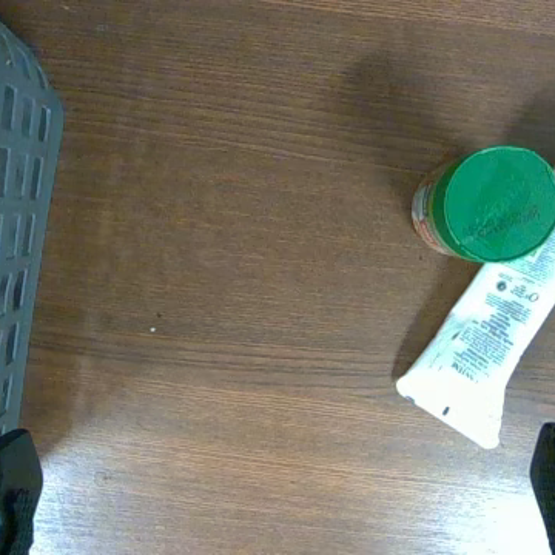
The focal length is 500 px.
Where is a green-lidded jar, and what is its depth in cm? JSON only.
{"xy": [489, 201], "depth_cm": 27.7}
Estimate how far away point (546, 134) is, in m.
0.354
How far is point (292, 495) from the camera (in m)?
0.385
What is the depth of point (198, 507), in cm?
38.8
